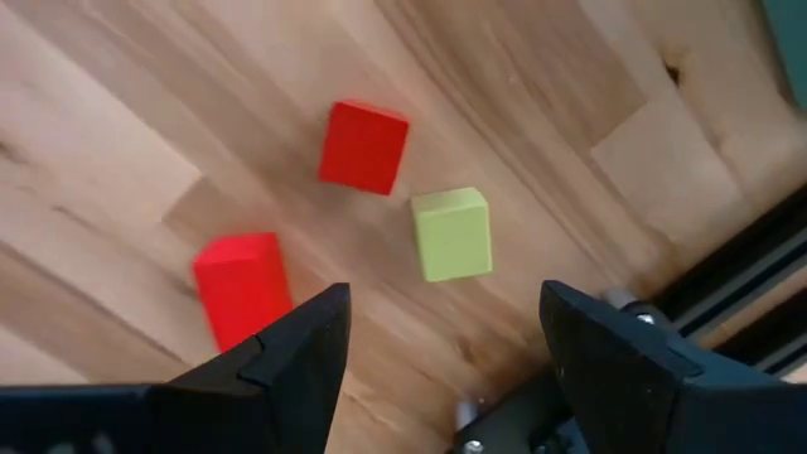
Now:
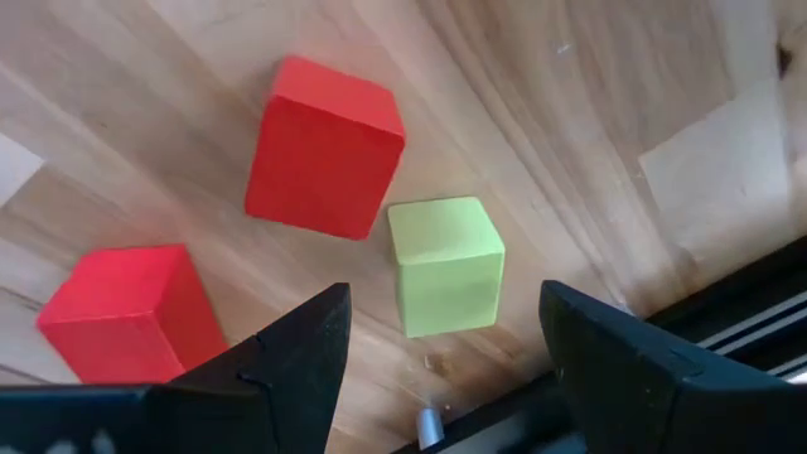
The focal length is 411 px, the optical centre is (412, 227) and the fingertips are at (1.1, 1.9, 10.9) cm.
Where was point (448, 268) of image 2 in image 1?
[449, 218]
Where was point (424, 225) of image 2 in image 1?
[434, 200]
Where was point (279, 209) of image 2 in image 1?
[338, 173]
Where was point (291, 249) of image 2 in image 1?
[344, 235]
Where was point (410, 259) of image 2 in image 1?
[422, 213]
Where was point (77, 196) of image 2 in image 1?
[216, 197]
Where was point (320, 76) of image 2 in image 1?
[361, 104]
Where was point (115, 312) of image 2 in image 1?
[236, 257]
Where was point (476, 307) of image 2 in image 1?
[475, 252]
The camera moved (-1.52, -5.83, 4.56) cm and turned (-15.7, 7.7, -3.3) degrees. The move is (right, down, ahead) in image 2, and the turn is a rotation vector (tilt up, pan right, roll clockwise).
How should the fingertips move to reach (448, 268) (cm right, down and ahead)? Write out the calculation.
Same point in image 1: (449, 218)
Lens distortion: small
Corrected for the turn = (449, 218) rotated by (15.7, -7.7, 3.3) degrees = (398, 102)
Shift in y = 102 - 268 = -166 px
Pixels from centre = 102 - 227 = -125 px
Depth = (focal length * move down - pixels from centre * move ahead) / shift = (411 * (-5.83) - (-125) * 4.56) / (-166) = (-2396.13 - (-570)) / (-166) = -1826.13 / (-166) = 11.0 cm
Right of the camera = (x - centre x) * depth / focal length = (448 - 412) * 11.0 / 411 = 1.0 cm
Down from the camera = (y - centre y) * depth / focal length = (268 - 227) * 11.0 / 411 = 1.1 cm
From the fingertips = (right, down, depth) - fingertips = (1.0, 1.1, 11.0) - (1.1, 1.9, 10.9) = (-0.1, -0.8, 0.1) cm
Is that point where the fingertips would close? yes
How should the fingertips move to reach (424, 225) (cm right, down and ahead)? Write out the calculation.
Same point in image 1: (434, 200)
Lens distortion: small
Corrected for the turn = (434, 200) rotated by (15.7, -7.7, 3.3) degrees = (383, 81)
Shift in y = 81 - 225 = -144 px
Pixels from centre = 81 - 227 = -146 px
Depth = (focal length * move down - pixels from centre * move ahead) / shift = (411 * (-5.83) - (-146) * 4.56) / (-144) = (-2396.13 - (-665.76)) / (-144) = -1730.37 / (-144) = 12.0 cm
Right of the camera = (x - centre x) * depth / focal length = (424 - 412) * 12.0 / 411 = 0.4 cm
Down from the camera = (y - centre y) * depth / focal length = (225 - 227) * 12.0 / 411 = -0.1 cm
From the fingertips = (right, down, depth) - fingertips = (0.4, -0.1, 12.0) - (1.1, 1.9, 10.9) = (-0.7, -2.0, 1.1) cm
Is that point where the fingertips would close? no
